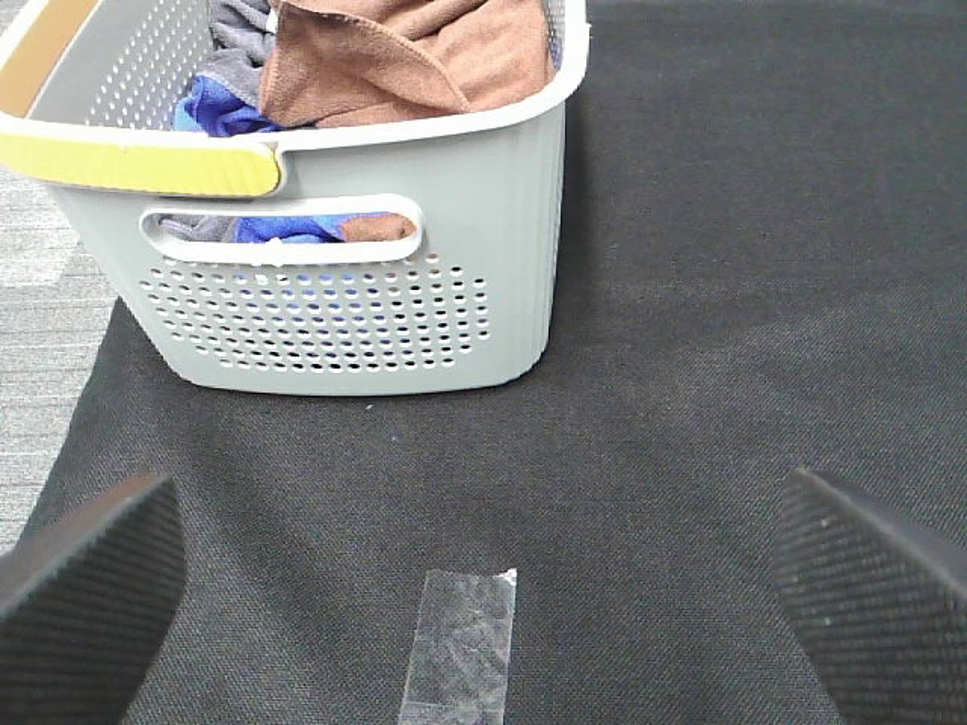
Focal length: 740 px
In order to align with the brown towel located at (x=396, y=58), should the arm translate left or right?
Left
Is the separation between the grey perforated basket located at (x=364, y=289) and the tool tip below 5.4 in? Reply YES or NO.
NO
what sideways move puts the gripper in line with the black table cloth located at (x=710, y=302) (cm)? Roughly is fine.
15 cm right
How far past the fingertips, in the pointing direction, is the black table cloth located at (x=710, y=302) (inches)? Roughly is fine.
13 in
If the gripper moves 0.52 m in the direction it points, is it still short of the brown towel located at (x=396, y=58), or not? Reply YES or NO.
NO
